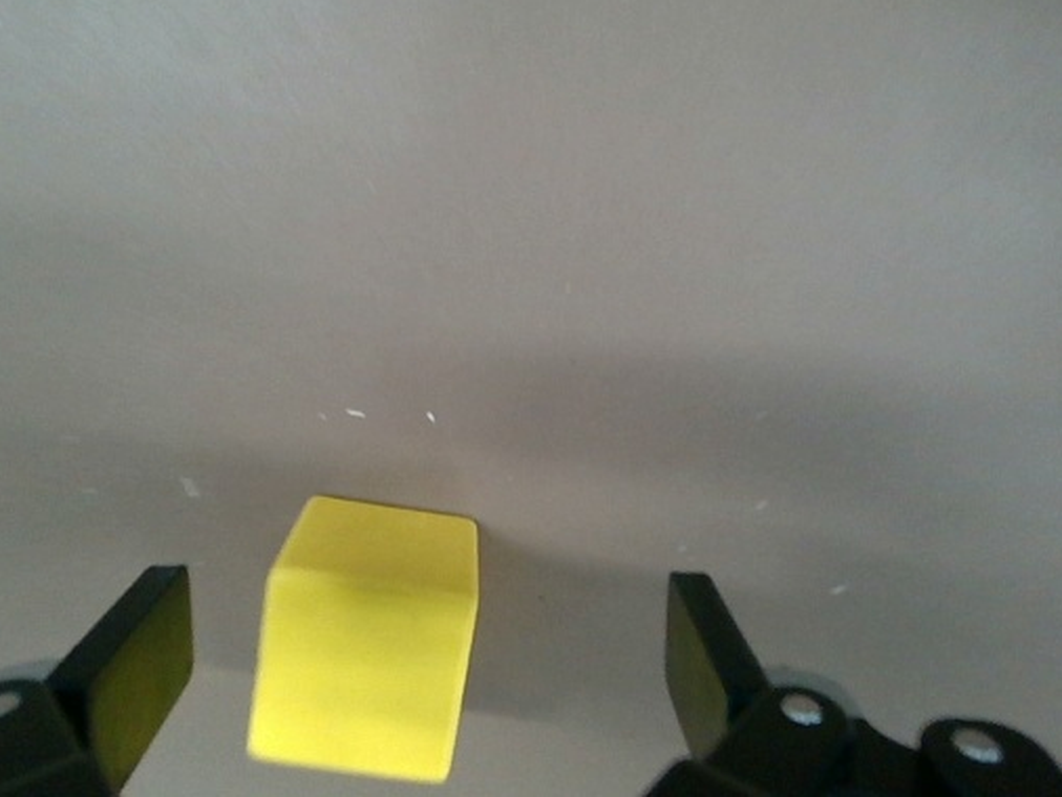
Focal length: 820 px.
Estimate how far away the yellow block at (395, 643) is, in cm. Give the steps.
True span ≈ 5.1 cm
Opposite edges: (262, 624), (471, 654)
Apparent span = √((471 − 262)² + (654 − 624)²) = 211 px
Distance = focal length × true span / apparent span = 820 × 5.1 / 211 = 19.8 cm
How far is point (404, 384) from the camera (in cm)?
23.3
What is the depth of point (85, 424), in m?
0.24
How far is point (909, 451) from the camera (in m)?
0.23
